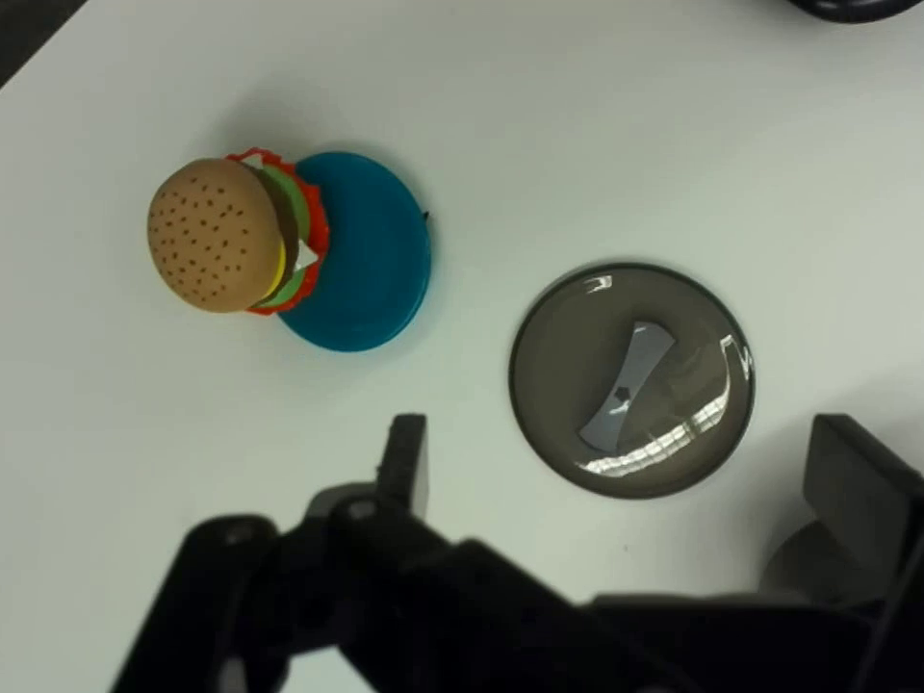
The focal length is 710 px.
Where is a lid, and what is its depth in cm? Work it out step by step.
Position in the image: (630, 362)
Opposite edges: (510, 380), (754, 380)
Size in the image = 754 - 510 = 244 px
Physical size ~ 11.3 cm
Distance from the camera = focal length * physical size / size in the image = 710 * 11.3 / 244 = 32.9 cm
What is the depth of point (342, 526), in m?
0.112
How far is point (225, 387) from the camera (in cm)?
40.3
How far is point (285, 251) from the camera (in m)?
0.320
